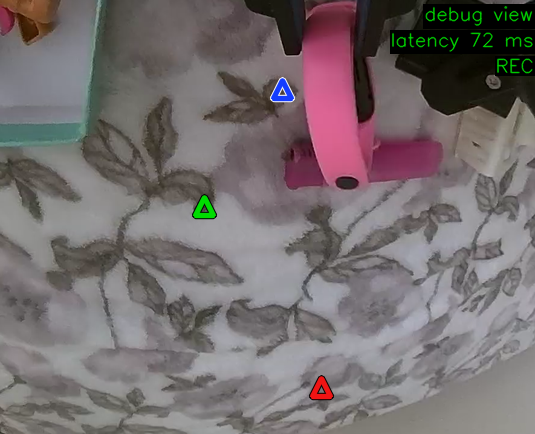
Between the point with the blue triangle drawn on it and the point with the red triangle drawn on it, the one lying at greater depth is the point with the red triangle drawn on it.
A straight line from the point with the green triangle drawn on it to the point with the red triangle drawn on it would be 0.198 m long.
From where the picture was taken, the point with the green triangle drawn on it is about 0.164 m away.
